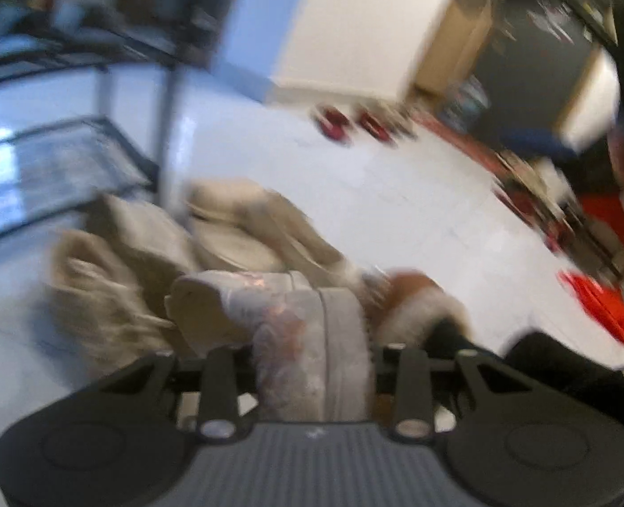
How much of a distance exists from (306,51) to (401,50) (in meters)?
0.697

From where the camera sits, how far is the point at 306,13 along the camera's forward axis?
3.075ft

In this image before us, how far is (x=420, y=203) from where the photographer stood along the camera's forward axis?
938 mm

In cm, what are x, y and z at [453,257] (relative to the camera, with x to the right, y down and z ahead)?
(34.8, 1.0, 76.5)

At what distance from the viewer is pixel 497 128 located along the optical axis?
229.2 centimetres

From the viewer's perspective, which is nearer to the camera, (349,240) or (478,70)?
(349,240)

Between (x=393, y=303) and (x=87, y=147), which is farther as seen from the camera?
(x=87, y=147)

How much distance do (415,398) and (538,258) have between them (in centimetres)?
124.7

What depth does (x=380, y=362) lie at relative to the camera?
0.338 feet

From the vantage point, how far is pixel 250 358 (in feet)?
0.335

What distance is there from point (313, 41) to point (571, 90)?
2.208 metres

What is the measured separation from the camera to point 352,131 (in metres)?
1.228

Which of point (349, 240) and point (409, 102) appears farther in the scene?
point (409, 102)

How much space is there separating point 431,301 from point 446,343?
0.064 metres

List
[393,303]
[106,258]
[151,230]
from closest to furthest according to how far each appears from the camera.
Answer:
[106,258], [151,230], [393,303]

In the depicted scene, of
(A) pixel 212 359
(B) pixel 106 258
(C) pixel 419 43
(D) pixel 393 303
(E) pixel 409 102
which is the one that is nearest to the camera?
(A) pixel 212 359

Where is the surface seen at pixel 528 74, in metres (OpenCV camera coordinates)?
(1.740, -1.446, 1.958)

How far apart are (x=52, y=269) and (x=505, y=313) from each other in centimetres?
83.0

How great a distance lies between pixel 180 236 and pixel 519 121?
9.050 ft

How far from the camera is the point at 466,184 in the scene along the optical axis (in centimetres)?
130.8

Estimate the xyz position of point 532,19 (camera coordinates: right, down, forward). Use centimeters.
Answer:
(179.3, -191.3, 173.8)

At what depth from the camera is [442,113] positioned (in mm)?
2371

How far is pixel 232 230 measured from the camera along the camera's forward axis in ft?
1.466
